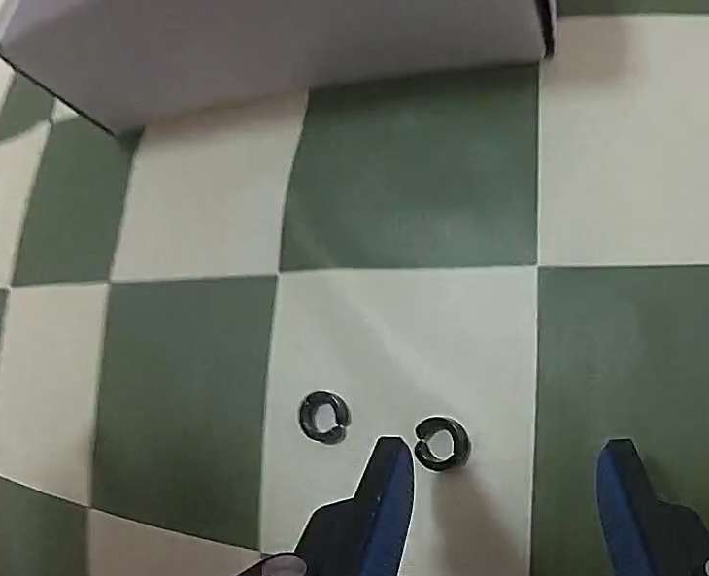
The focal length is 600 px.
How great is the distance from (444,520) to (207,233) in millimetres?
118

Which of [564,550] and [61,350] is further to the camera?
[61,350]

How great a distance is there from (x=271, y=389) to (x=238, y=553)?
0.050 m

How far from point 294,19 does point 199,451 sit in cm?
13.0

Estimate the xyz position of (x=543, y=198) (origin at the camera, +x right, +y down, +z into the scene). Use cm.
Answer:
(4.9, -2.4, 15.2)

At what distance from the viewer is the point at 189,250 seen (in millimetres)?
199

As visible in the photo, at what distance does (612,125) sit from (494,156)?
1.34 inches

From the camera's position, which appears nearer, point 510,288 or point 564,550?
point 564,550

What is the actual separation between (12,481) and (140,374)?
95mm

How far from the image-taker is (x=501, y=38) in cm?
15.6

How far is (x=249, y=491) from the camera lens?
0.167 m

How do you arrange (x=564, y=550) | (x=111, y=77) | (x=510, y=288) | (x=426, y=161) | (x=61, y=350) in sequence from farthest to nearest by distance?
1. (x=61, y=350)
2. (x=111, y=77)
3. (x=426, y=161)
4. (x=510, y=288)
5. (x=564, y=550)

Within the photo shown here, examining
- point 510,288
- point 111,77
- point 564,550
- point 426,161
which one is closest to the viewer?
point 564,550

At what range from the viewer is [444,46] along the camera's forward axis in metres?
0.165

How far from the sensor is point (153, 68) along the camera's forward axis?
0.618ft

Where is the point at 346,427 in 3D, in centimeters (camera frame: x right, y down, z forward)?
(-0.3, 3.7, 15.9)

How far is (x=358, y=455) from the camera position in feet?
0.510

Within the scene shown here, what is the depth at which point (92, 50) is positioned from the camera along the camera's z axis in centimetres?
17.8

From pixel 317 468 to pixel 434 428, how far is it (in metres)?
0.036

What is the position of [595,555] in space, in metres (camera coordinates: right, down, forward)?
(0.054, 0.064, 0.123)

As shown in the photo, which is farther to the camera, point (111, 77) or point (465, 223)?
point (111, 77)

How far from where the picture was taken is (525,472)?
136 millimetres

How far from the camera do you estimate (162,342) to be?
19.4 centimetres
